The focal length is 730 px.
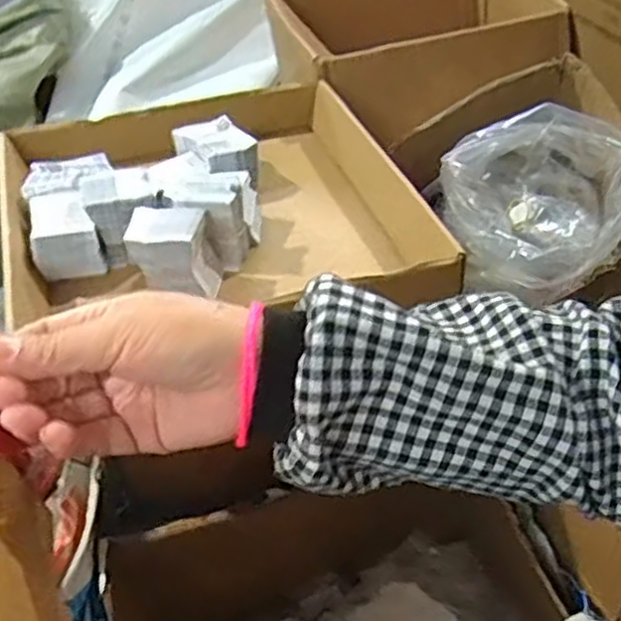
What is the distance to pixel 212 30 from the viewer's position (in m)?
1.19

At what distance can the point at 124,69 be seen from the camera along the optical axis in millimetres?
1227

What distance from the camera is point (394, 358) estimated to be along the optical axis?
30.7 cm

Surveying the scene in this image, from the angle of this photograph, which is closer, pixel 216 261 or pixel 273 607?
pixel 216 261

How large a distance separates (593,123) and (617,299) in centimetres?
48.3

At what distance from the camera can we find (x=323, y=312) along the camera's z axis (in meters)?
0.30

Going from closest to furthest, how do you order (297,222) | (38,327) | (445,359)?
(445,359)
(38,327)
(297,222)

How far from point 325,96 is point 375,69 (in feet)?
0.27

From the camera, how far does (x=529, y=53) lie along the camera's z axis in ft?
3.01

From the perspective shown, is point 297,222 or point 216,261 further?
point 297,222

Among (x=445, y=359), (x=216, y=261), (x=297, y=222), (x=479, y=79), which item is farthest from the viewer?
(x=479, y=79)

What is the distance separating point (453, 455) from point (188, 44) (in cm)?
102.9

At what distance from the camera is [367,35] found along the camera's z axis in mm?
1195

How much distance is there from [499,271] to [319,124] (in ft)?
0.96

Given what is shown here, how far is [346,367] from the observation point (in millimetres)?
306

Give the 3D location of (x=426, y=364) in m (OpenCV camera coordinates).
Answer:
(0.049, 0.023, 0.303)

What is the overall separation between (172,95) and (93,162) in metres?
0.51

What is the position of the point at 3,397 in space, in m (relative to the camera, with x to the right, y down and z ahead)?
(-0.119, 0.035, 0.310)

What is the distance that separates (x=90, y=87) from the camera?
1.25m

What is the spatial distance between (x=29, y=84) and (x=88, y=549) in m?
0.74

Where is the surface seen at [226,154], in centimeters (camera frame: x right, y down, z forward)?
(-8.4, -16.2, 79.1)

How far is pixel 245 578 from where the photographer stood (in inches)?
38.48

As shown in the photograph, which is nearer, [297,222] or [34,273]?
[34,273]
